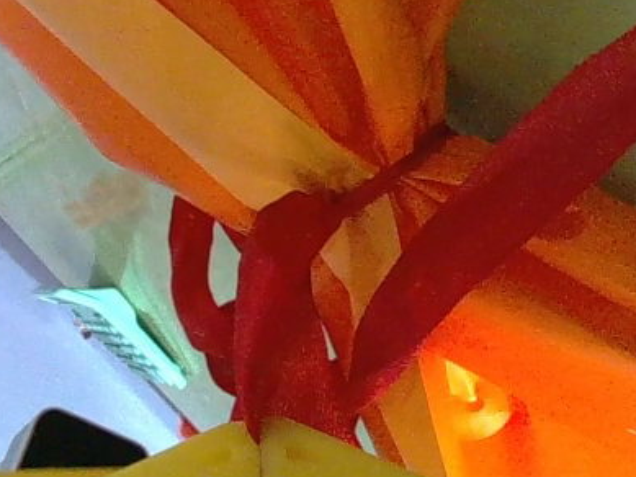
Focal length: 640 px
Ranking the surface at (128, 165) and the surface at (134, 49) by depth, the farther comes out as the surface at (128, 165).
From where the picture was taken, the surface at (229, 66) is about 11.5 cm away.
The distance between the lens and the surface at (84, 95) is 15.5 cm.
The range from the camera to the surface at (239, 116) is 12.4 cm.
Seen from the camera, the surface at (268, 443) lies at a depth of 8.2 cm.
The surface at (26, 458) lies at roughly 19.9 cm from the camera.
As the crow flies, the surface at (239, 116) to the surface at (128, 165) is 5.6 cm.
